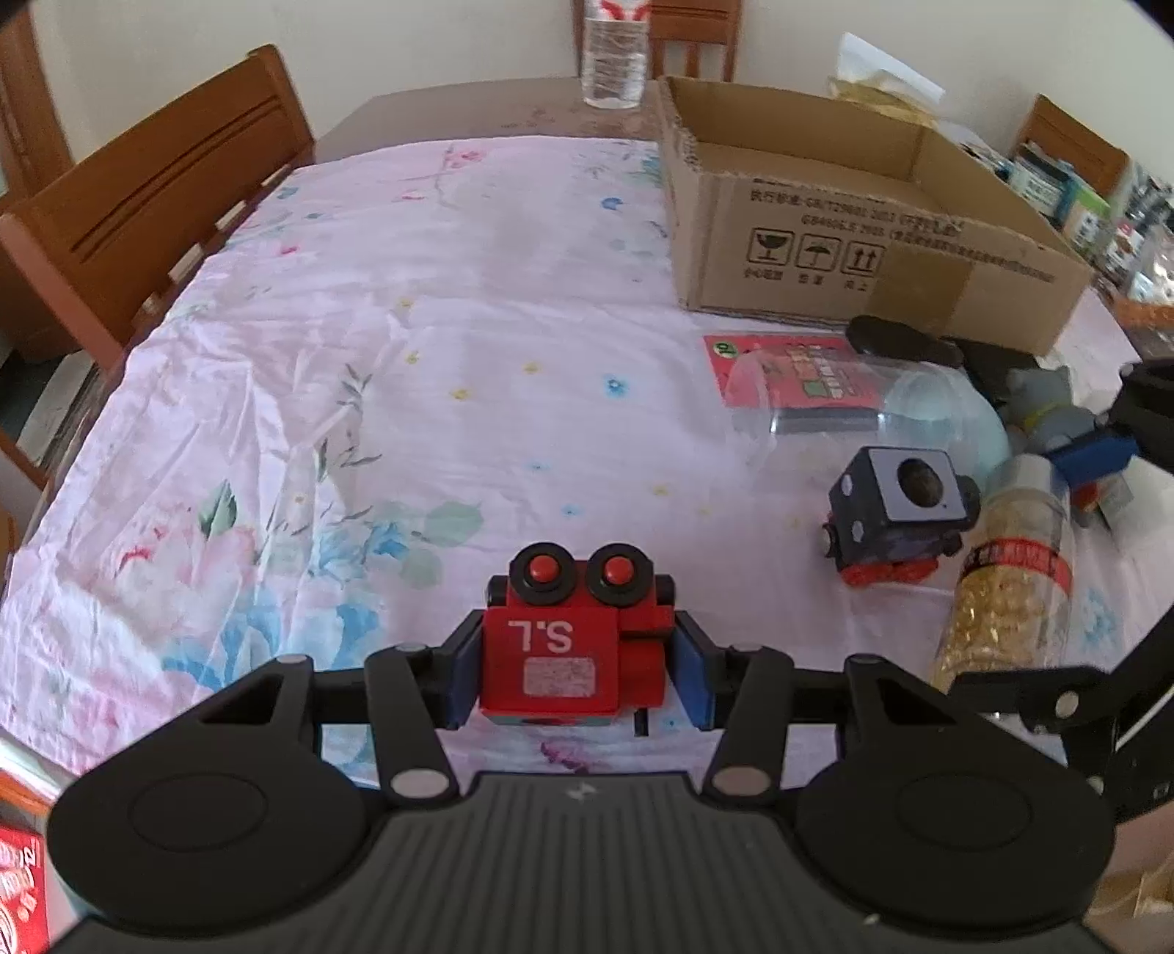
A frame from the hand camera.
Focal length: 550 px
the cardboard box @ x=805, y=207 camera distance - 199 mm
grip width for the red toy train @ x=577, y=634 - 47 mm
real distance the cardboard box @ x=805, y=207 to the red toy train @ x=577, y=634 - 198 mm
